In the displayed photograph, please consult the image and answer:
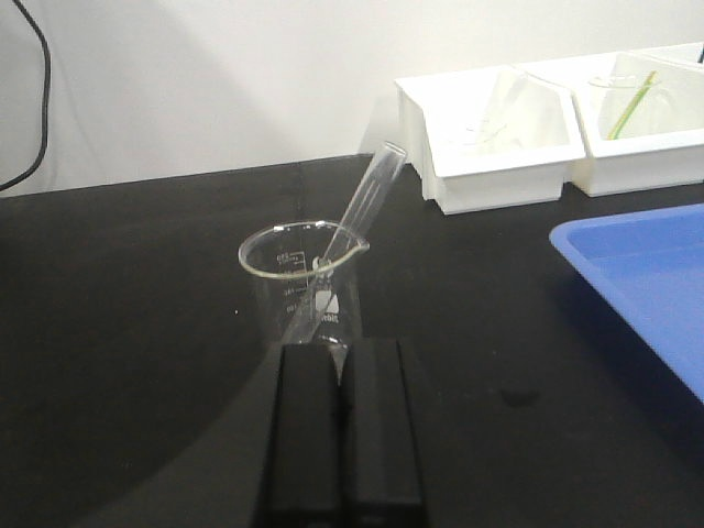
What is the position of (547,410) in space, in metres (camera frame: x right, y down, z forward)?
(0.123, 0.101, 0.331)

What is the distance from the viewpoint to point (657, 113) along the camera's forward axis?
0.638 meters

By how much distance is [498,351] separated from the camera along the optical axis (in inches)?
15.08

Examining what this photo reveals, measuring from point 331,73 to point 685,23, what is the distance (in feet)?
1.693

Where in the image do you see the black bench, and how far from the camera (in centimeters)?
(132, 330), 45.3 centimeters

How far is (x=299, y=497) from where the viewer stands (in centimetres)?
7.5

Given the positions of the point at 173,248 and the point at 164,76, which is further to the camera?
the point at 164,76

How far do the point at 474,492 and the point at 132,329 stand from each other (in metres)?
0.433

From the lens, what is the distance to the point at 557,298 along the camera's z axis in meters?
0.433

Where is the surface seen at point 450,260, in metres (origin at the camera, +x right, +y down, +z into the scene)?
(0.099, 0.015, 0.504)

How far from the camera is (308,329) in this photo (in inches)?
13.17

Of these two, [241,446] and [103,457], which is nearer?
[241,446]

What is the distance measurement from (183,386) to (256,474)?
0.337 metres

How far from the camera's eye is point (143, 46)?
72.9 centimetres

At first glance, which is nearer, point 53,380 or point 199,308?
point 53,380

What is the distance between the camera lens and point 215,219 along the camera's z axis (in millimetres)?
648

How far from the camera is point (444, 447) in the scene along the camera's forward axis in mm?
80

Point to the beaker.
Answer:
(275, 281)

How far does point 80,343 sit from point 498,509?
1.467 feet
